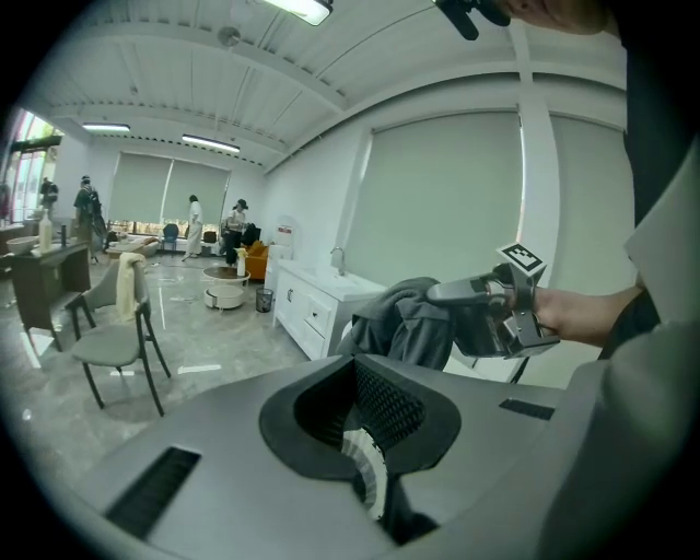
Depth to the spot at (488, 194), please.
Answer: 0.95 metres
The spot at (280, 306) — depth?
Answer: 1.67 metres
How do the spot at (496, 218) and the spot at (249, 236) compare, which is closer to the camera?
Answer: the spot at (496, 218)
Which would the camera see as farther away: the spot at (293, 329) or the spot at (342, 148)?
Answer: the spot at (342, 148)
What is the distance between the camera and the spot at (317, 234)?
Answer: 2.11 metres
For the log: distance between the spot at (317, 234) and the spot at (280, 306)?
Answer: 1.02 metres
